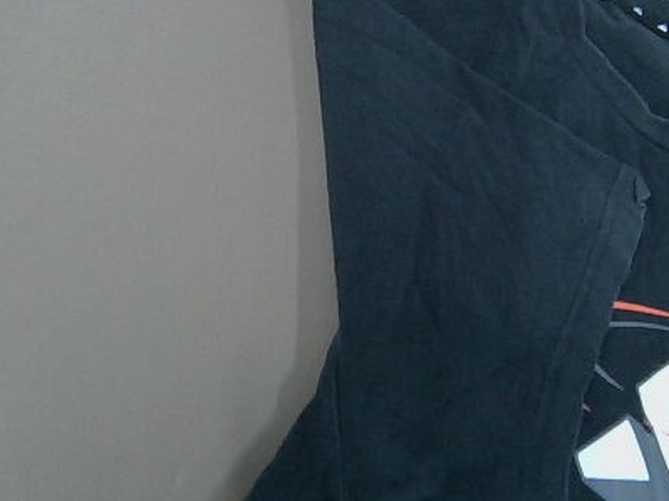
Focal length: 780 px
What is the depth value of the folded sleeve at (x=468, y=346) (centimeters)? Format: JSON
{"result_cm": 34}
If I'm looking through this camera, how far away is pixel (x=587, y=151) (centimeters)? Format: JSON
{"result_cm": 38}
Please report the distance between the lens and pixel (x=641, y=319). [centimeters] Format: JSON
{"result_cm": 37}
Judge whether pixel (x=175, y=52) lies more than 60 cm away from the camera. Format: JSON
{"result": false}
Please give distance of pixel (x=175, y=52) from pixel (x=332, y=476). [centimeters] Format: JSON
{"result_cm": 19}
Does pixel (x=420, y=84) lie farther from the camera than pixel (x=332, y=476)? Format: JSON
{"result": true}
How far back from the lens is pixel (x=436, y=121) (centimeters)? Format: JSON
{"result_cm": 37}
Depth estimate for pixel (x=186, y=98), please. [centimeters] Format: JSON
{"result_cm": 34}
